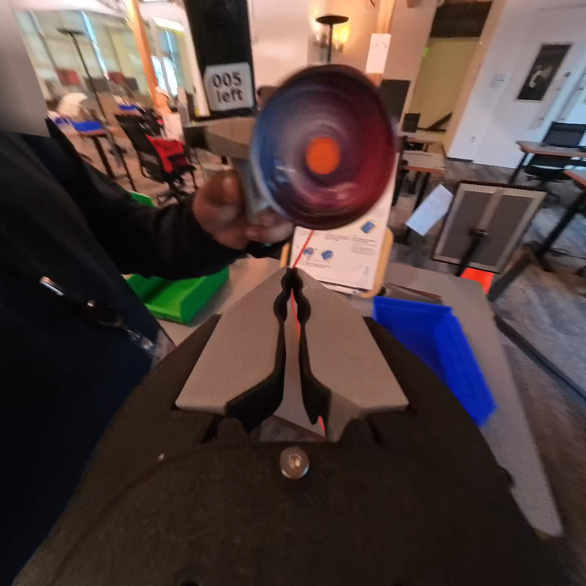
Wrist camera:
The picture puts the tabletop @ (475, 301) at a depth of 84.9 cm.
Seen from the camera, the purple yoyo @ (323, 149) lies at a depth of 9.3 cm.
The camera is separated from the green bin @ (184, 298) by 68.7 cm.
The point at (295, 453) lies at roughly 5.2 cm from the camera.
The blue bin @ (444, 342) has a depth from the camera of 66.9 cm.
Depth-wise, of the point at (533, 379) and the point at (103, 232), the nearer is the point at (103, 232).
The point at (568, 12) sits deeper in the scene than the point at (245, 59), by 391.2 cm.
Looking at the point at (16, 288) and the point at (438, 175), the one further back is the point at (438, 175).
